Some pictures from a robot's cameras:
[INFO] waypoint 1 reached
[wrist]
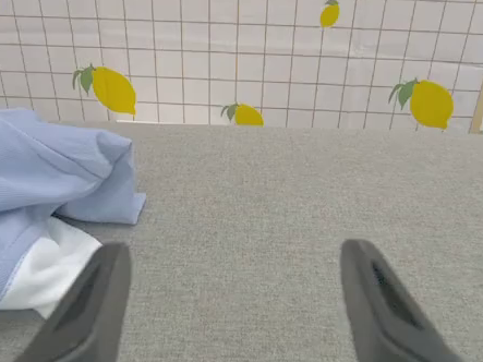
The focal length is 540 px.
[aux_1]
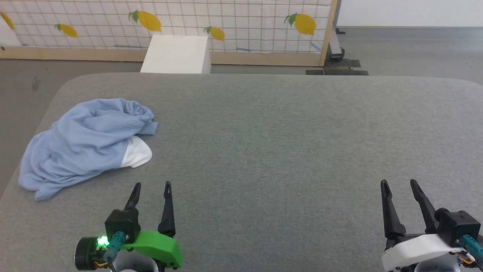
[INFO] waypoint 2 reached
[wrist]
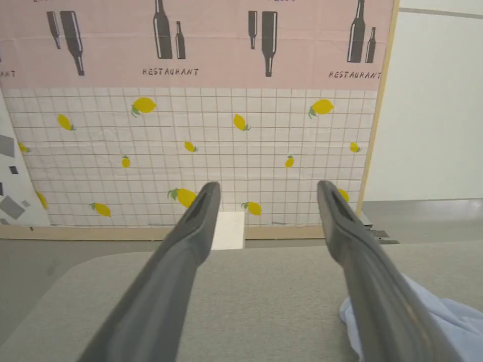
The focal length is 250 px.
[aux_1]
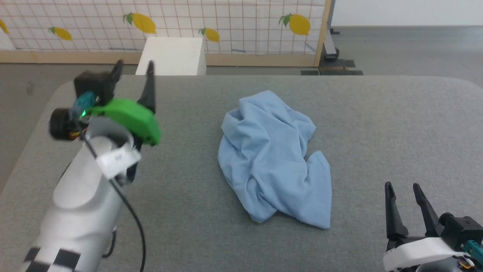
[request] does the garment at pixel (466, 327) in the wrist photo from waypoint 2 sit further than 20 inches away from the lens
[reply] No
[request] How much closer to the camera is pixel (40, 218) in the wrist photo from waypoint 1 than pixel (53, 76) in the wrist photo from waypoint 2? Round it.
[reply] 19 inches
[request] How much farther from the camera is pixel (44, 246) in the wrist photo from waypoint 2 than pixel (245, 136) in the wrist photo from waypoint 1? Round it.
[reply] 22 inches
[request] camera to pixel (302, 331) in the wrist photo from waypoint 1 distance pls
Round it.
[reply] Around 10 inches
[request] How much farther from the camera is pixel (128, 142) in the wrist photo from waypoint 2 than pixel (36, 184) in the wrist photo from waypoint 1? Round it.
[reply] 23 inches
